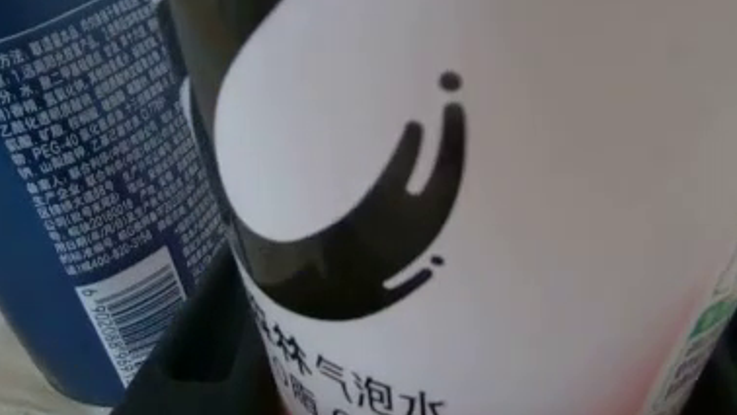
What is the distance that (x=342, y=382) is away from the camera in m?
0.070

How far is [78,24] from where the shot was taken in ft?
0.408

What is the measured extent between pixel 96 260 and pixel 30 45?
0.143ft

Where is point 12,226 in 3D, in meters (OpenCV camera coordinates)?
(-0.066, 0.004, 0.124)

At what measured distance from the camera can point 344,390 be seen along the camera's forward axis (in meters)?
0.071

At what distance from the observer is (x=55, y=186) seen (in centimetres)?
12.5

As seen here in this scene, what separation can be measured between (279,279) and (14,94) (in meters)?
0.076

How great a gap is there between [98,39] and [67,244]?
0.040 metres

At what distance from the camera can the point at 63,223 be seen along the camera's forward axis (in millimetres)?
129

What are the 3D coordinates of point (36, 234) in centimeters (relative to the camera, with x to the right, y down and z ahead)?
(-6.3, 0.5, 12.7)

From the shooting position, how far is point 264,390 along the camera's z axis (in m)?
0.086

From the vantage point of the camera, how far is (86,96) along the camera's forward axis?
0.416 ft

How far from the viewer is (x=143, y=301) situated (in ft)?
0.479

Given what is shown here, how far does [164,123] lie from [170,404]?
8.3cm

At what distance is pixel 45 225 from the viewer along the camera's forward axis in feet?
0.416

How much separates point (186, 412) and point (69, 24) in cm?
8.0

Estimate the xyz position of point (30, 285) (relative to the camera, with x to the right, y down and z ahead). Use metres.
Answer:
(-0.066, 0.015, 0.131)
